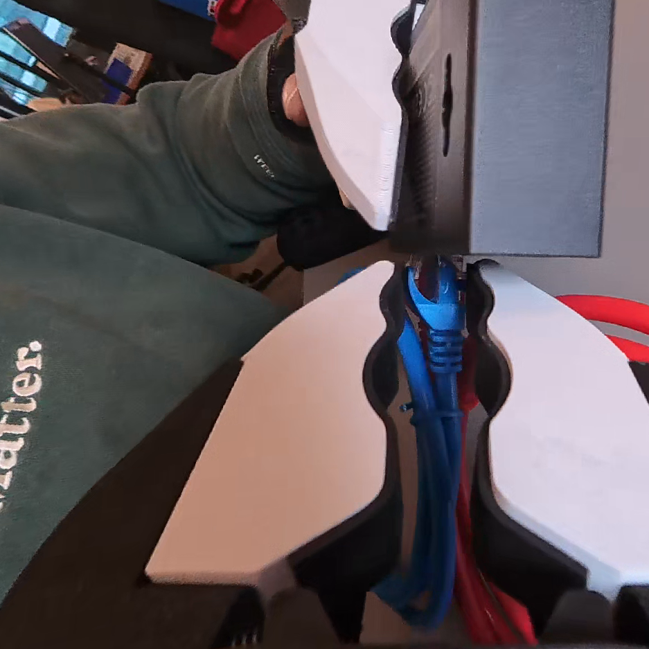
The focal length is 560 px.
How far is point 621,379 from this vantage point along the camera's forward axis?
83 millimetres

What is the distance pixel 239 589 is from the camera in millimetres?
67

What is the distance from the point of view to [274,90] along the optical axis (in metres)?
0.190

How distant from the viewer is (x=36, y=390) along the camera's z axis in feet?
0.978

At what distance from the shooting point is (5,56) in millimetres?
5280

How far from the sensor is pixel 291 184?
363 millimetres

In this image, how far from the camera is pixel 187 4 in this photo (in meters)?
1.112
